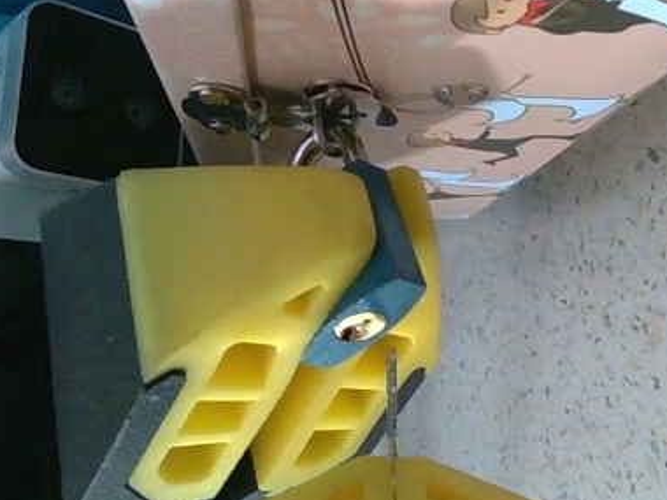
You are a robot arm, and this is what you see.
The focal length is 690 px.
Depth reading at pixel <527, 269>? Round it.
0.24 meters

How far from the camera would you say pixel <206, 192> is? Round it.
0.10 meters

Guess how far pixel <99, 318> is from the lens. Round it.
0.11 meters

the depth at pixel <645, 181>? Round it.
0.18 meters

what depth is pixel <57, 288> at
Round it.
0.12 meters

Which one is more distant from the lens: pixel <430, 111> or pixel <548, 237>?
pixel <548, 237>

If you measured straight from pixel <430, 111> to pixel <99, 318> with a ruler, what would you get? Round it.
0.07 meters

